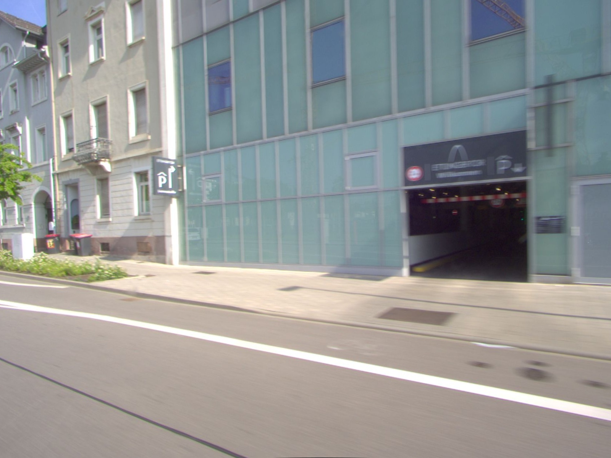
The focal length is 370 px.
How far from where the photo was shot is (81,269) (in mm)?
13945

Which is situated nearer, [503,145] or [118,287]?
[503,145]

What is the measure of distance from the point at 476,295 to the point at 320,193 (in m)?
6.07

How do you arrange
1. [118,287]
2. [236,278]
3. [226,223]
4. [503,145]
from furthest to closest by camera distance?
[226,223] > [236,278] > [118,287] > [503,145]

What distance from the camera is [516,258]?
15625 millimetres

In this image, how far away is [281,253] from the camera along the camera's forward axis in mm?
13560

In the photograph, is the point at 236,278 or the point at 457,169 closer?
the point at 457,169

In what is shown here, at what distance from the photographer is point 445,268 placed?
42.4 feet

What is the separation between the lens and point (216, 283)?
36.3ft

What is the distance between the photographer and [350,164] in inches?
467

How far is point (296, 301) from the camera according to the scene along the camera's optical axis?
8474 millimetres

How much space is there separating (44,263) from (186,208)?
556 centimetres

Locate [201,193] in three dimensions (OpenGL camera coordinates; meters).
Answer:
(-4.35, 1.43, -15.94)

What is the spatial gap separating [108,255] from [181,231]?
224 inches

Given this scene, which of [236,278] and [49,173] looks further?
[49,173]

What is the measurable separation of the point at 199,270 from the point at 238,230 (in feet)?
7.00

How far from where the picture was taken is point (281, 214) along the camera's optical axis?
44.3 ft

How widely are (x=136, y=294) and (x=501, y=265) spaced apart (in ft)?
39.8

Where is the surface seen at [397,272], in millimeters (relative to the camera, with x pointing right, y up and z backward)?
(2741, -1248, -10987)

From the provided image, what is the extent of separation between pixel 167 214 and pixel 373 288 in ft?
35.5

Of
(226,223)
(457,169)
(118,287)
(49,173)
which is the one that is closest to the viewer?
(457,169)

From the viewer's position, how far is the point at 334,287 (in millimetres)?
9811

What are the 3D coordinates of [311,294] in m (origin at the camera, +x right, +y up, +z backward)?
(0.14, -1.55, -9.13)
